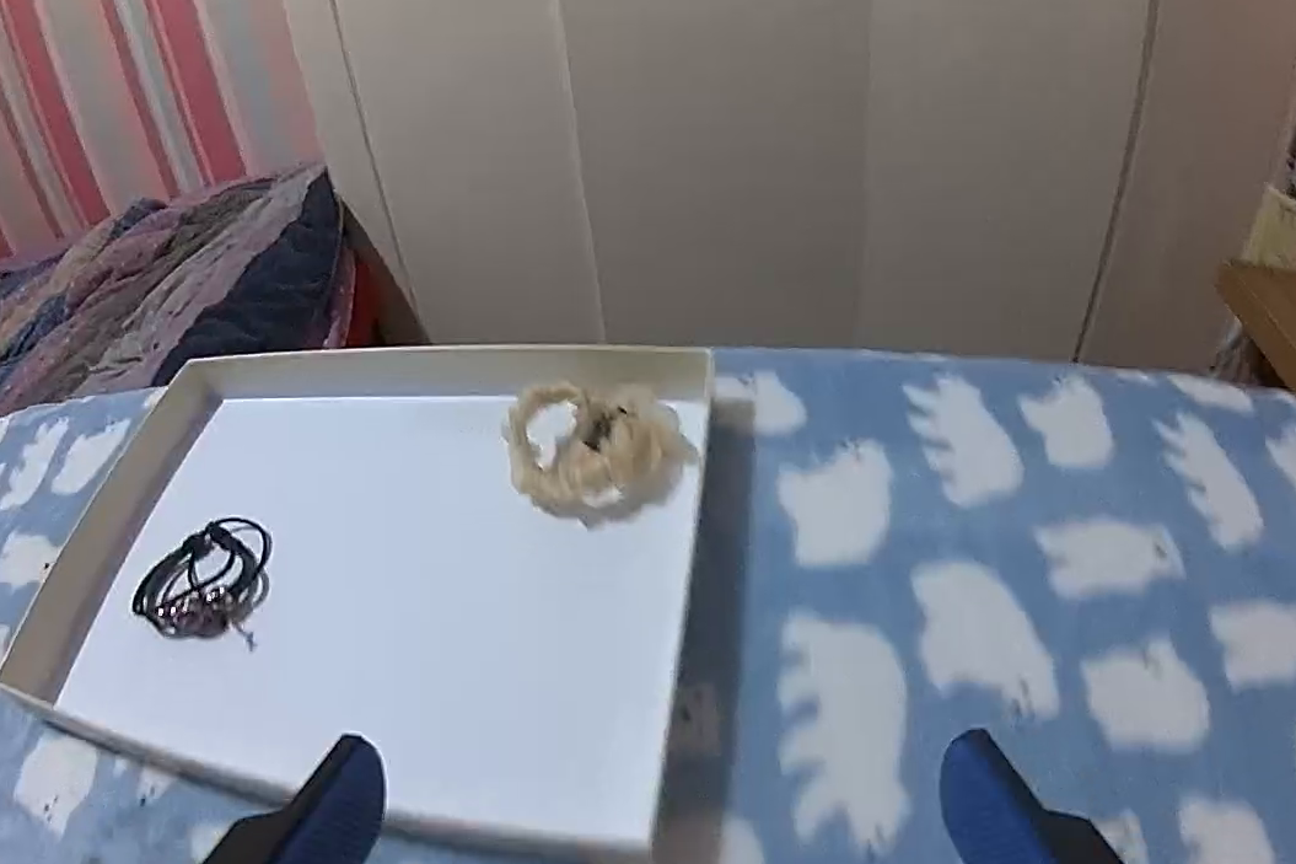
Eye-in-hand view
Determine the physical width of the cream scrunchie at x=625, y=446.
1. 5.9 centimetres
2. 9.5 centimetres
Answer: 2. 9.5 centimetres
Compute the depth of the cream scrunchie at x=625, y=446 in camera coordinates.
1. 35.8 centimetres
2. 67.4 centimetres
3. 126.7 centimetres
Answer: 1. 35.8 centimetres
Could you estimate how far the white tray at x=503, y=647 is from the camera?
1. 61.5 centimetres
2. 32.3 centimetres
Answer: 2. 32.3 centimetres
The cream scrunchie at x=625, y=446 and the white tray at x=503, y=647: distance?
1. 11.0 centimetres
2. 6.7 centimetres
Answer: 1. 11.0 centimetres
